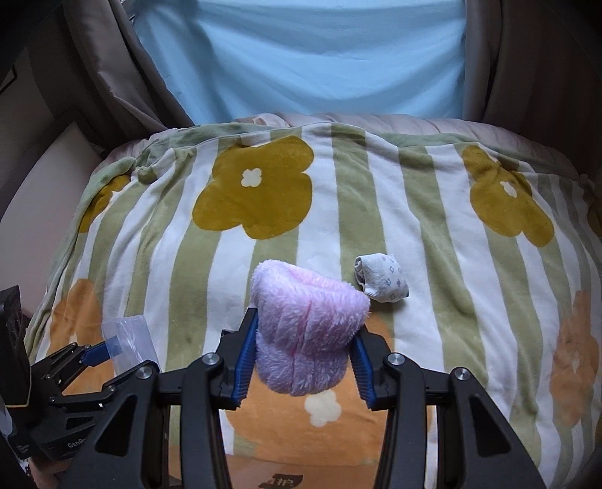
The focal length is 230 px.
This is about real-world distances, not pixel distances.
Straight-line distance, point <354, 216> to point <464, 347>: 10 in.
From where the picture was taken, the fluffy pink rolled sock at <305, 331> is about 4 in away.
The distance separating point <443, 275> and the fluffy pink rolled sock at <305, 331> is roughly 11 in.
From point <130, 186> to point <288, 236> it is 16 in.
